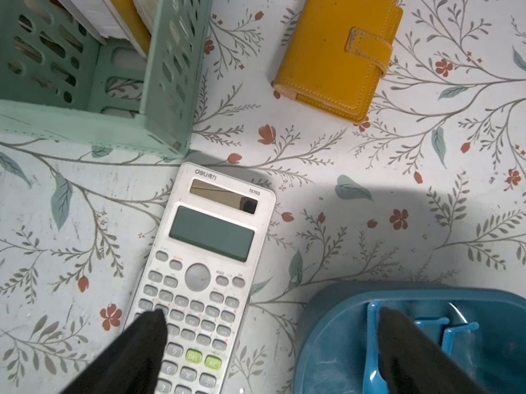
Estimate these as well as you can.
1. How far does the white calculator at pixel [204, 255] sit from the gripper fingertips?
~0.112 meters.
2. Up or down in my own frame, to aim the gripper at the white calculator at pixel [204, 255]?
Down.
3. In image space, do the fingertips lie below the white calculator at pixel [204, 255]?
Yes.
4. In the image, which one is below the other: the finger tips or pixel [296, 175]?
The finger tips.
